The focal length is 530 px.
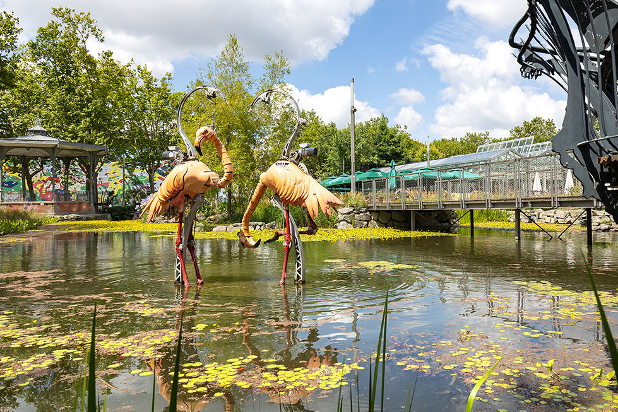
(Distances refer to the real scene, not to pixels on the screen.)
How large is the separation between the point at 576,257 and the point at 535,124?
129 feet

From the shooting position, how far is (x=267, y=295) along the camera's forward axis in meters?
7.57

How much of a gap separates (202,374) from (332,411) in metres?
1.30

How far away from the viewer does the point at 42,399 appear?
4041mm

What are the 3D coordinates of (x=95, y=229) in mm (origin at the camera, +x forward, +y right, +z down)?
(24880, -9473, 996)

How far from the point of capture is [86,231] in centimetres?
2353

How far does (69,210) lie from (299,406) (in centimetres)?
3043

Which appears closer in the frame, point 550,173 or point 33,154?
point 550,173

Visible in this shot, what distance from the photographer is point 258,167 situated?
25.0 metres

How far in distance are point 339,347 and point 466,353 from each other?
1.15 m

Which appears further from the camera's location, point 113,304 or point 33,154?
point 33,154

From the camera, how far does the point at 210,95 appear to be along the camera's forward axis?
902 cm

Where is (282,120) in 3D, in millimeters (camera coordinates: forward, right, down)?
(25387, -1207, -4099)

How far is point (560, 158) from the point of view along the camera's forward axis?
12.8 feet

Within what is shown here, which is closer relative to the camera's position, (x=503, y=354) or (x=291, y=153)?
(x=503, y=354)

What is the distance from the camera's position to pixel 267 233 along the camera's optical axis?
1893cm

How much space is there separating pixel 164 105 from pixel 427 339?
124 ft

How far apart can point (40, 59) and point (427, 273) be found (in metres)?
34.5

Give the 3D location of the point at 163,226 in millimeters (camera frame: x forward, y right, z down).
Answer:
(25910, -6742, 910)

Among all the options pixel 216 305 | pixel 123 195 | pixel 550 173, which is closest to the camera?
pixel 216 305

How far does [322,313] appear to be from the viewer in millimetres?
6416

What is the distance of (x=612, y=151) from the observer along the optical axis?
3.53m

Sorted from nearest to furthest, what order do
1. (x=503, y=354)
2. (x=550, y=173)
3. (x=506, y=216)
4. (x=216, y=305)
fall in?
(x=503, y=354) → (x=216, y=305) → (x=550, y=173) → (x=506, y=216)
